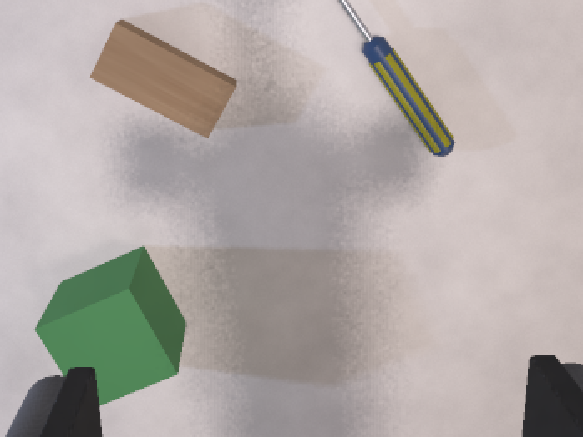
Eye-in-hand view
the block near (162, 79) camera range: 344 millimetres
line length the block near (162, 79) to the screwdriver near (385, 62): 109 millimetres
measured depth of the screwdriver near (385, 62): 353 millimetres
the surface at (116, 144) ↔ the surface at (578, 234) distance: 255 millimetres
